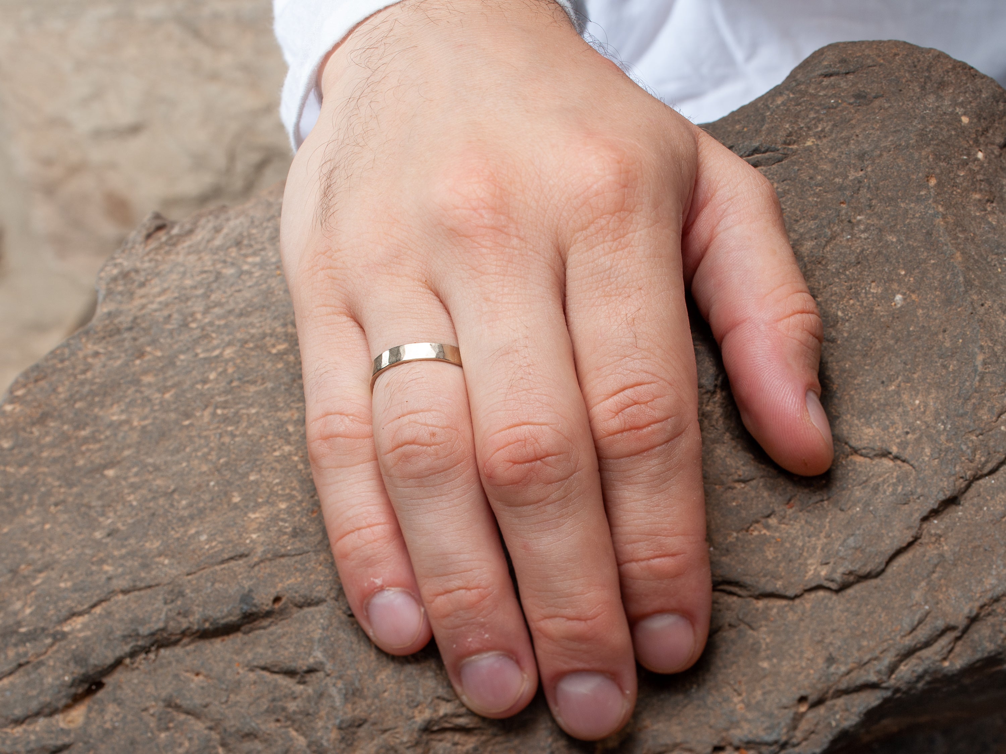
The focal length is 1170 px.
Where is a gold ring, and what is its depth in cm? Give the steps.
Position in the image: (413, 356)
Opposite edges: (374, 364), (457, 348)
Size in pixels = sqrt((457 - 374)**2 + (364 - 348)**2) = 85 px
True size ~ 1.9 cm
Depth = focal length * true size / size in pixels = 1170 * 1.9 / 85 = 26.2 cm
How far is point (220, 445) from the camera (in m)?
0.307
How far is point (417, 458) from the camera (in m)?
0.254
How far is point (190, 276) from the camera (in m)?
0.361
